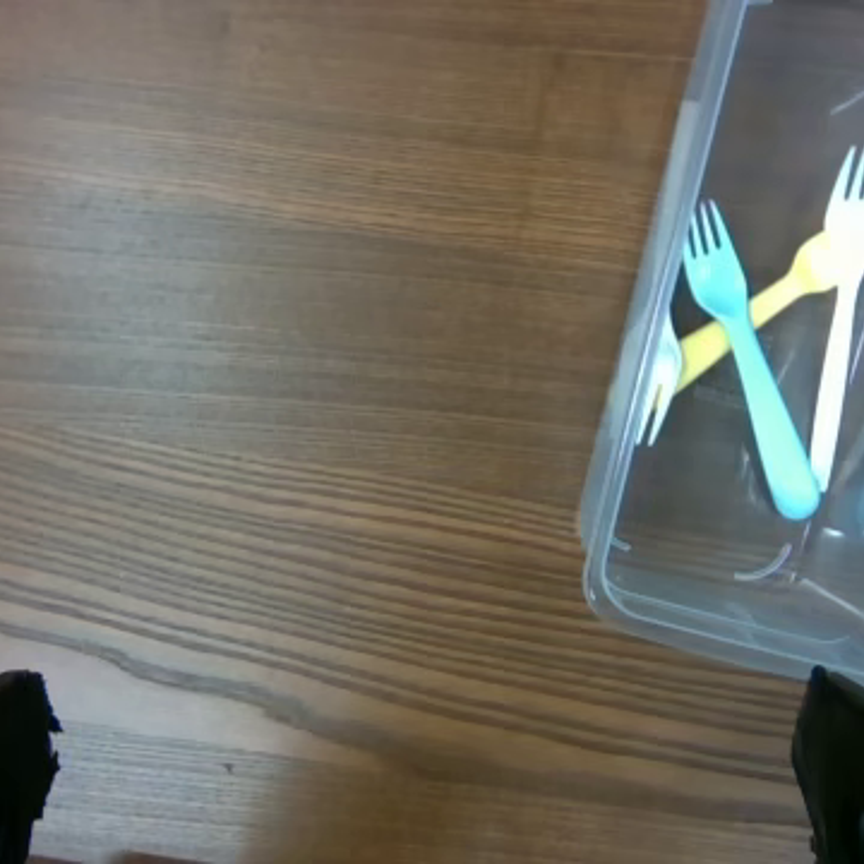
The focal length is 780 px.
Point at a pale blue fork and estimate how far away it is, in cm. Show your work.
Position in the image: (718, 279)
Edges: (694, 216), (801, 519)
Size in pixels = √((801 - 694)² + (519 - 216)²) = 321 px
Physical size ≈ 16.0 cm
Depth = focal length × physical size / size in pixels = 780 × 16.0 / 321 = 38.9 cm
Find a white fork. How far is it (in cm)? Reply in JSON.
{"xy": [862, 202], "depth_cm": 38.1}
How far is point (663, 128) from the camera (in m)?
0.384
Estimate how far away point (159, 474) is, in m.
0.399
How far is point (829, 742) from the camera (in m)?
0.088
